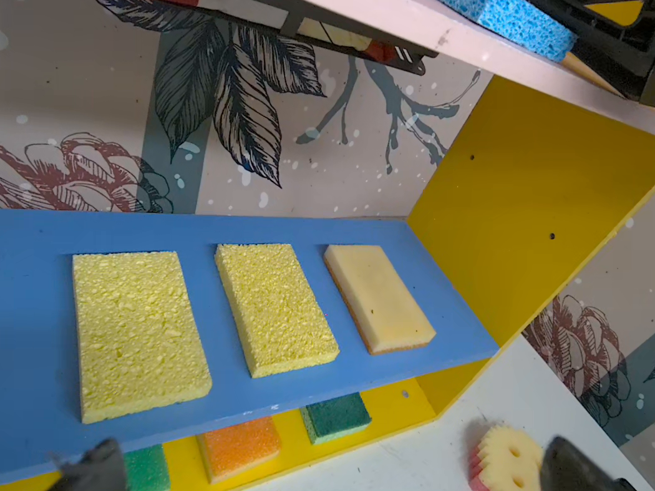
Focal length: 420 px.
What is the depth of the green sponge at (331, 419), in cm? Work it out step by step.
Actual size: about 7.2 cm
Edge pixels: (305, 427), (366, 409)
Size in pixels = sqrt((366 - 305)^2 + (427 - 409)^2) = 64 px
Depth = focal length * actual size / size in pixels = 420 * 7.2 / 64 = 47.2 cm
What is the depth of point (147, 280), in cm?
32.6
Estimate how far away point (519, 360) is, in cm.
70.7
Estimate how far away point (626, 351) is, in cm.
70.0
